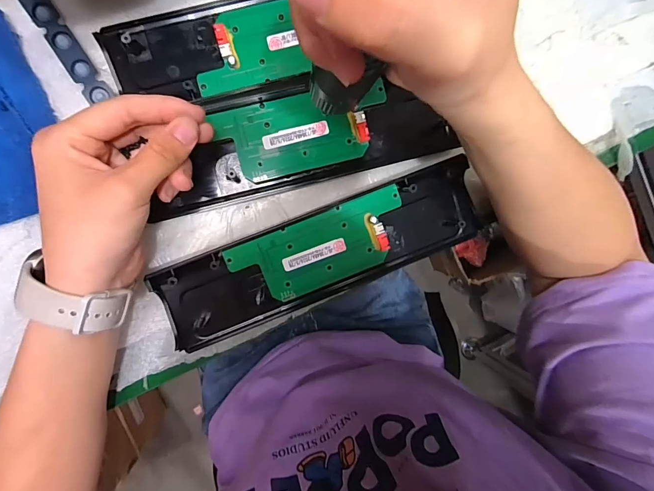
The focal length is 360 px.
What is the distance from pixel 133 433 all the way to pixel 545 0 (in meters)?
1.070

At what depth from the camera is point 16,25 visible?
229 mm

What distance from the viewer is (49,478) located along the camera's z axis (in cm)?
22.1

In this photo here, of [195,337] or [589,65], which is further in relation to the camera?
[589,65]

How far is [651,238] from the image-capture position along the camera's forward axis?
1.369ft

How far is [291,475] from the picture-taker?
0.864ft

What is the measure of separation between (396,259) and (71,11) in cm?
29.6

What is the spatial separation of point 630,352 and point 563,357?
3.7cm

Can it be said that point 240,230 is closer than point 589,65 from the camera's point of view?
Yes

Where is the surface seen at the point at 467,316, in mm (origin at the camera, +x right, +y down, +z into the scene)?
(444, 227, 1156)

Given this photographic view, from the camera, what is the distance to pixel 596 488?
0.661 feet

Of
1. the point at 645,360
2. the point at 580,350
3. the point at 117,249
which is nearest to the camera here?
the point at 117,249

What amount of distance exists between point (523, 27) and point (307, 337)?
0.366m

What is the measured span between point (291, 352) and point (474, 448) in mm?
221

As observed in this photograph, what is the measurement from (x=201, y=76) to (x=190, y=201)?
0.089 meters

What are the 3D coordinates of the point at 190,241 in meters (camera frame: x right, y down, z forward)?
(-0.102, -0.003, 0.260)

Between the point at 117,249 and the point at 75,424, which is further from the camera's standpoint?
the point at 75,424

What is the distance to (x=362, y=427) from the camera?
275 mm

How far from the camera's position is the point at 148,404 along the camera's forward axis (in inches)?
37.44

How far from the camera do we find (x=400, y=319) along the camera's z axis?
45.6cm

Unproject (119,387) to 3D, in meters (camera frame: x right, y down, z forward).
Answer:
(-0.160, 0.110, 0.268)

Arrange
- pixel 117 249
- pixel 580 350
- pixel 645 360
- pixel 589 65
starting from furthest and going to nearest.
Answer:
pixel 589 65
pixel 580 350
pixel 645 360
pixel 117 249

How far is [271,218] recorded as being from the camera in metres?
0.268
